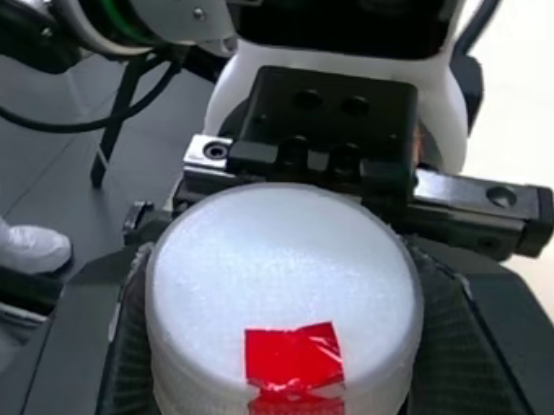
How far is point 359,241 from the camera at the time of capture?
0.284 ft

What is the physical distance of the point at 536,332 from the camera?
70mm

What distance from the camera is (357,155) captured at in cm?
12.3

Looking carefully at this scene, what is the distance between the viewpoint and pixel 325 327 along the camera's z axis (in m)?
0.08

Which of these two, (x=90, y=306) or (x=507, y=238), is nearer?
(x=90, y=306)

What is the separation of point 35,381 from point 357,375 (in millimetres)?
35

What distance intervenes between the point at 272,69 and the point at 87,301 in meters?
0.08

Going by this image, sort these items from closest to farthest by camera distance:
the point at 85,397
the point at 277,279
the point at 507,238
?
the point at 85,397, the point at 277,279, the point at 507,238

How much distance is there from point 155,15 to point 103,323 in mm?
216

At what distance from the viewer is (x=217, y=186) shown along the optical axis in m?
0.12

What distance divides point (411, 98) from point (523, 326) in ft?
0.23

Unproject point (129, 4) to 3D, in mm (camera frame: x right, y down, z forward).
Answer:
(-63, -87, 267)

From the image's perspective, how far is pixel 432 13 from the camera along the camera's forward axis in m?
0.11

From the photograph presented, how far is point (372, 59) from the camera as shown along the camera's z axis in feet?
0.43

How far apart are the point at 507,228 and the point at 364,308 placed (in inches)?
2.20

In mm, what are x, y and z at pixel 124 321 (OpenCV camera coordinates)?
(-17, 13, 72)

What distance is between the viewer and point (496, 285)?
0.08 m

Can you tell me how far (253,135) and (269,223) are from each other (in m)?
0.04

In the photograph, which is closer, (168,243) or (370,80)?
(168,243)

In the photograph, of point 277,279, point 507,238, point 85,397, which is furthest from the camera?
point 507,238

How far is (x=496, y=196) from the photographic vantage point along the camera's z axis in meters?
0.13

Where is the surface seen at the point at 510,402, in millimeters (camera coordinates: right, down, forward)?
(22, 19, 63)
